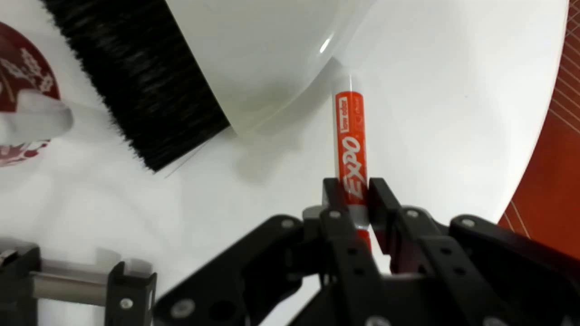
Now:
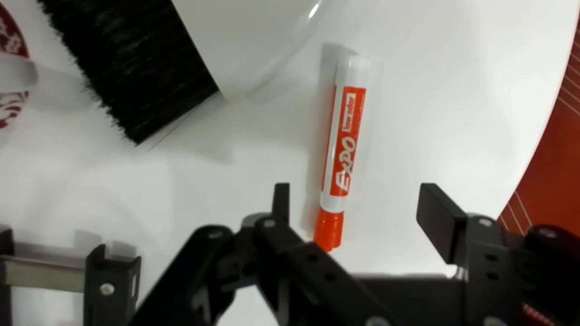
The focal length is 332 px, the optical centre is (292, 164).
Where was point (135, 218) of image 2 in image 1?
[152, 238]
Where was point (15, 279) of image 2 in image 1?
[41, 293]
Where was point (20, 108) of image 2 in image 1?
[50, 140]
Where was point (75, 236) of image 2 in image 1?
[97, 253]
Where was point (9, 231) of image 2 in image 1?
[36, 249]
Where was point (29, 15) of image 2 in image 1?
[61, 57]
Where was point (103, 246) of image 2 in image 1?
[122, 263]
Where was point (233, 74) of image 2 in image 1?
[245, 114]
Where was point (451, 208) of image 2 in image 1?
on the gripper
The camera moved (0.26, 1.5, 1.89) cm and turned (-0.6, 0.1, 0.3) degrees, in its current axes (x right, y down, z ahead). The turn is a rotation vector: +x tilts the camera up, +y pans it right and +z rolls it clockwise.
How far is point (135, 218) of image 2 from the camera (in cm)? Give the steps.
Same point in image 1: (152, 238)
Lens distortion: small
Without the rotation = (152, 238) rotated by (0.6, -0.1, -0.3) degrees = (152, 235)
Shift in x = 152 - 135 = 17 px
Pixels from centre = 152 - 292 = -140 px
Depth = (focal length × move right - pixels from centre × move ahead) / shift = (332 × 0.26 - (-140) × 1.89) / 17 = (86.32 - (-264.6)) / 17 = 350.92 / 17 = 20.6 cm
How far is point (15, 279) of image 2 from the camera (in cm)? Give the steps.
Same point in image 1: (41, 293)
Lens distortion: small
Without the rotation = (41, 293) rotated by (0.6, -0.1, -0.3) degrees = (42, 290)
Shift in x = 42 - 15 = 27 px
Pixels from centre = 42 - 292 = -250 px
Depth = (focal length × move right - pixels from centre × move ahead) / shift = (332 × 0.26 - (-250) × 1.89) / 27 = (86.32 - (-472.5)) / 27 = 558.82 / 27 = 20.7 cm
